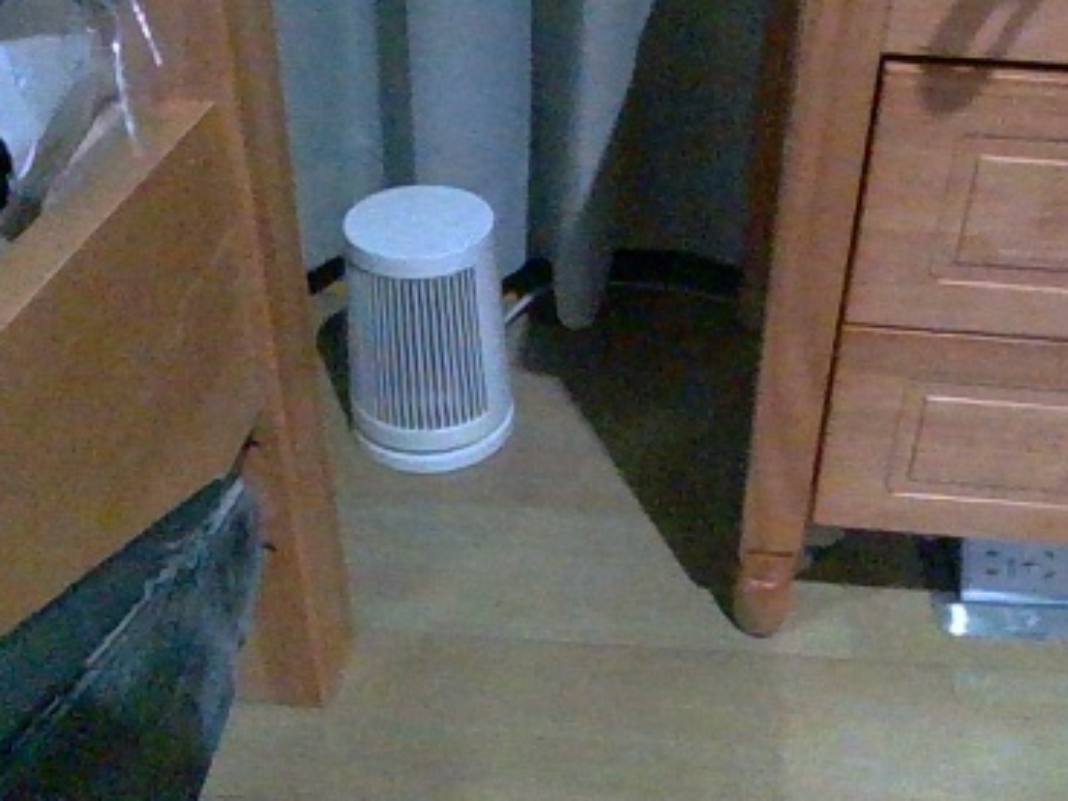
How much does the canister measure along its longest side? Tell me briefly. around 8.7 inches
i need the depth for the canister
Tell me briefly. It's about 33.2 inches away.
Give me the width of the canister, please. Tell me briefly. The canister: about 4.5 inches.
